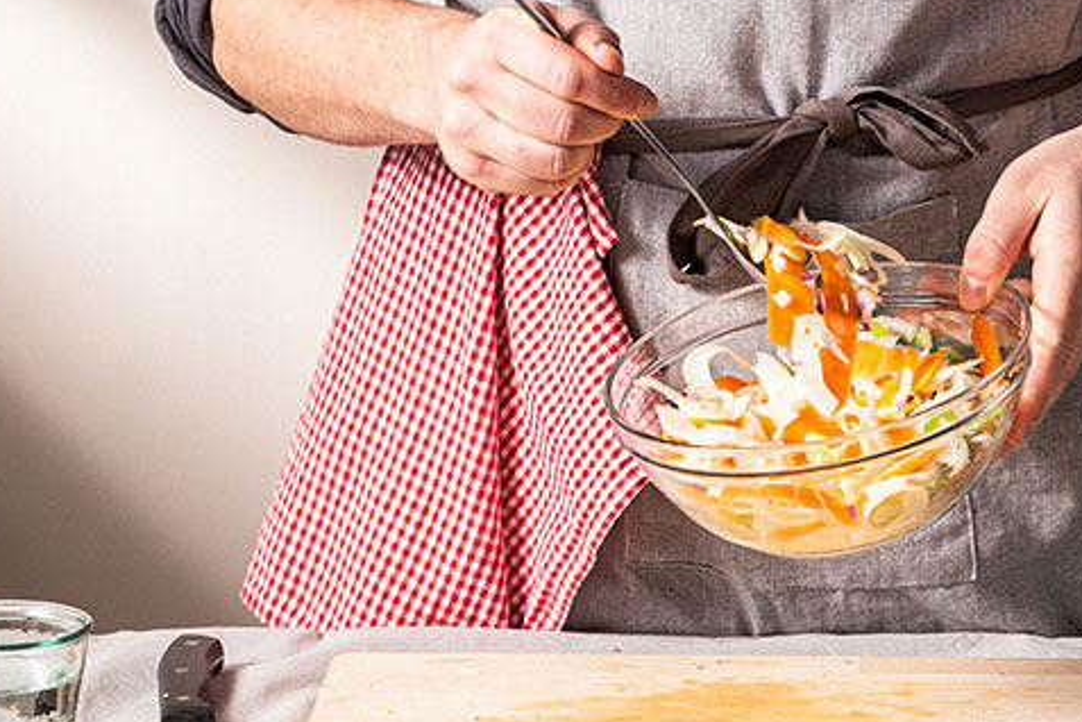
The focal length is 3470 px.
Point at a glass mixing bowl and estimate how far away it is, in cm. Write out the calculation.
Position in the image: (822, 468)
Edge pixels: (631, 450), (1017, 400)
Apparent span = sqrt((1017 - 631)^2 + (450 - 400)^2) = 389 px
Physical span ≈ 17.3 cm
Distance from the camera = focal length * physical span / apparent span = 3470 * 17.3 / 389 = 154.3 cm
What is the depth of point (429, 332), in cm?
202.0
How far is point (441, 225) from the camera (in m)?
2.011
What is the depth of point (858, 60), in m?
1.941
